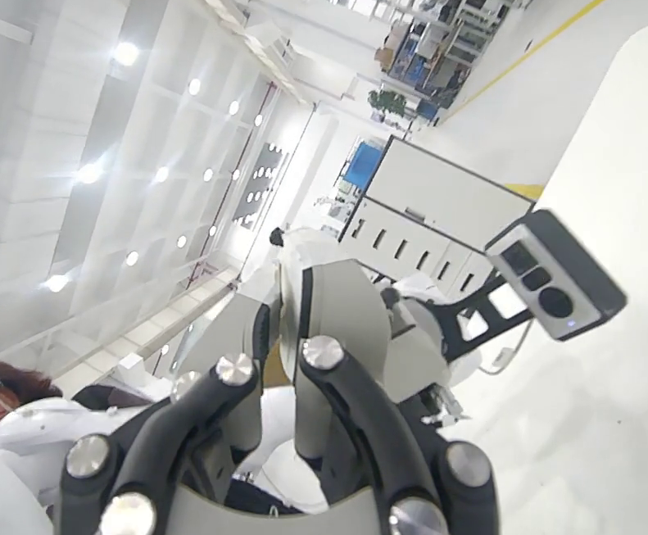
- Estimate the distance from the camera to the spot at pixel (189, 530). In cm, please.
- 6.5 cm
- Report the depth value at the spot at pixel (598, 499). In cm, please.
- 30.6 cm
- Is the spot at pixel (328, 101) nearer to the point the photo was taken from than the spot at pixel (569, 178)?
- no
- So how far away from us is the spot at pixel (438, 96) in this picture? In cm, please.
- 646.7 cm
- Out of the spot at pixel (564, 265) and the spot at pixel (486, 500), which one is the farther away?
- the spot at pixel (564, 265)
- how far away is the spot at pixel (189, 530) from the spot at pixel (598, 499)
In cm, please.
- 34.9 cm
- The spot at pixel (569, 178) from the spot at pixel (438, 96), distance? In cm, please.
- 662.2 cm
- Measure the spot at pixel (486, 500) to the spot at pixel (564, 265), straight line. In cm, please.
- 21.3 cm
